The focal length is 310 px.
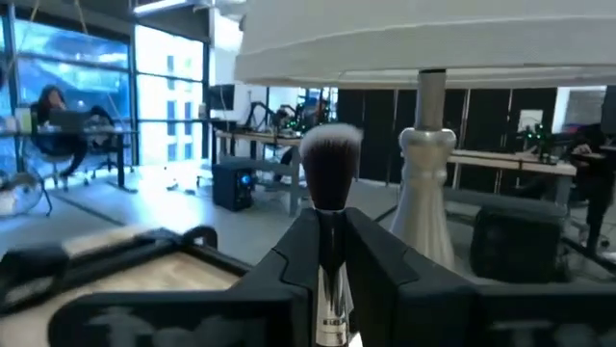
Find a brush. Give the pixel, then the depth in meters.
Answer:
(331, 169), 0.094 meters

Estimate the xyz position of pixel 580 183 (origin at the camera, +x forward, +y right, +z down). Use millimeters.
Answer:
(2716, 2413, 117)

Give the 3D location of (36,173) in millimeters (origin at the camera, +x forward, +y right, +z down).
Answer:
(3208, -2806, 38)

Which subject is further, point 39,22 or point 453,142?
point 39,22

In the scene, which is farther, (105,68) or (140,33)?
(140,33)

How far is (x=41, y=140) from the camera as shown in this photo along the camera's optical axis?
342.2cm

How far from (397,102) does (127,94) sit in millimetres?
3884

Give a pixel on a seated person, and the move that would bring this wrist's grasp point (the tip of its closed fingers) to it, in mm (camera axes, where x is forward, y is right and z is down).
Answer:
(47, 107), offset (3270, -2840, -704)

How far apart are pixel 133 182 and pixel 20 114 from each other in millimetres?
1414

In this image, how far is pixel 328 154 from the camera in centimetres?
9.3

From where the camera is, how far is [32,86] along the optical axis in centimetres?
347.0

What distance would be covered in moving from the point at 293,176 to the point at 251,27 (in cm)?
321.9

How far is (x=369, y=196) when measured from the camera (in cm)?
434.2

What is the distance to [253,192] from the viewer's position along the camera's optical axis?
3.599 meters

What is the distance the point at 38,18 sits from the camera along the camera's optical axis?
3491mm

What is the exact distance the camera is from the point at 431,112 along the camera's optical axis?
229 millimetres

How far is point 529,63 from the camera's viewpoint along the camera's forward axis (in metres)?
0.100

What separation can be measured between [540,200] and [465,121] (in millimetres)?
1317

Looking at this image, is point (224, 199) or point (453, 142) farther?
point (224, 199)
